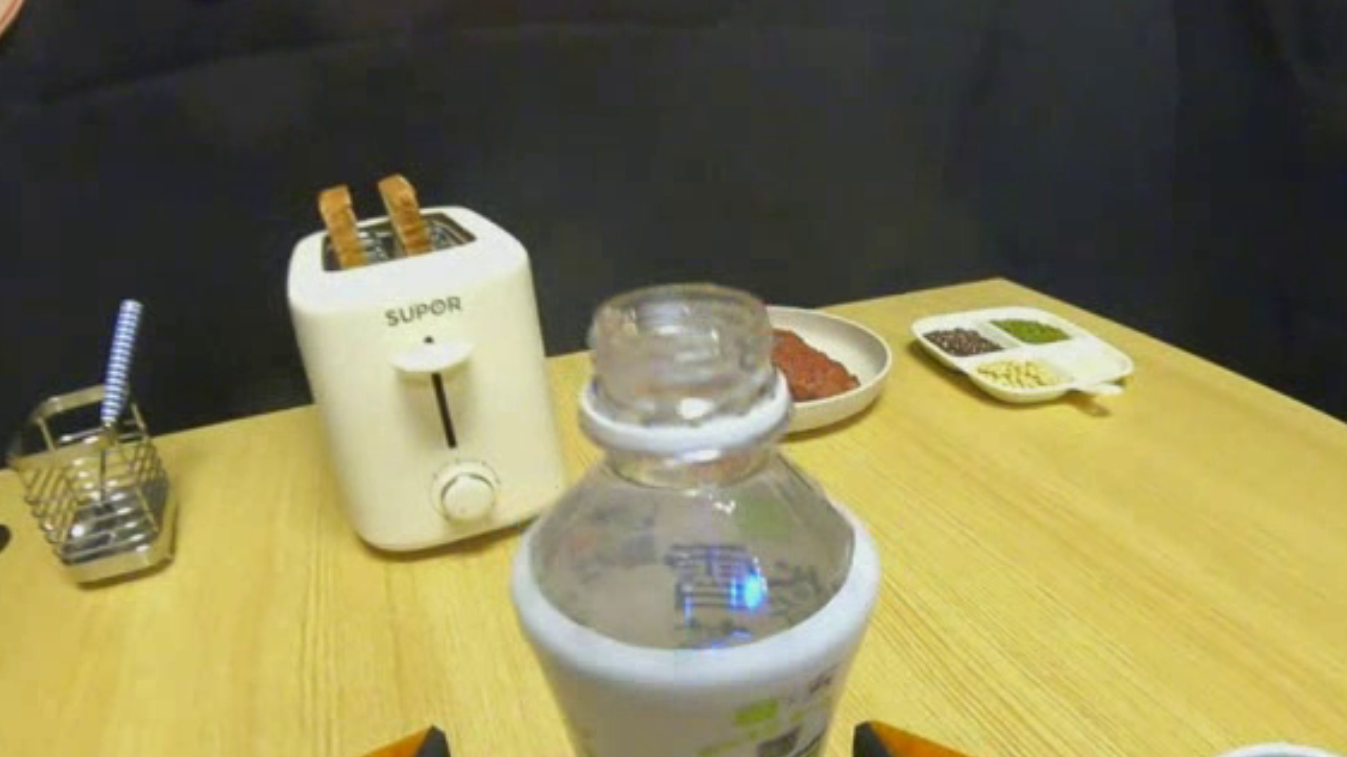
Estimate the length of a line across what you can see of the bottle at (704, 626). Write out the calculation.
Actual size ≈ 5.7 cm
Opposite edges: (511, 582), (852, 661)
Apparent size = √((852 − 511)² + (661 − 582)²) = 350 px
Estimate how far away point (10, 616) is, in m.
0.336
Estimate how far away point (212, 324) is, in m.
0.566
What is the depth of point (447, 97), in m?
0.565
